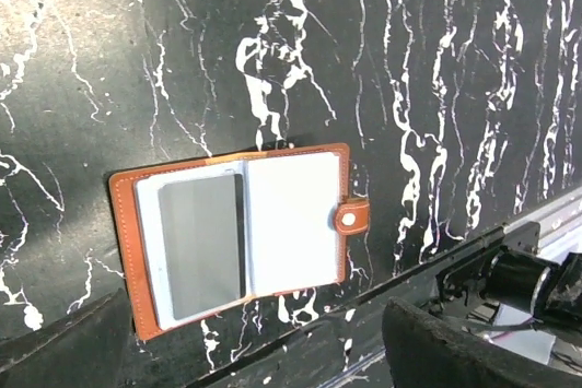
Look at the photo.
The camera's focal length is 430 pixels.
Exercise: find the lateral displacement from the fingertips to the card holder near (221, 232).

Left 2 cm

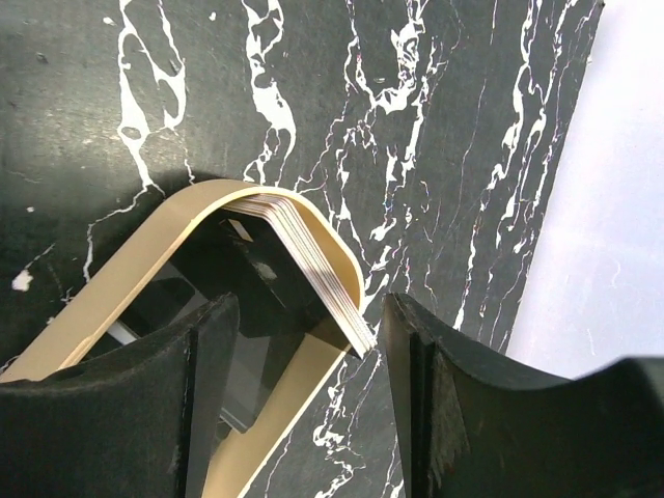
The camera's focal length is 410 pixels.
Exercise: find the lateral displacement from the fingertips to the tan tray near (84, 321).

Left 7 cm

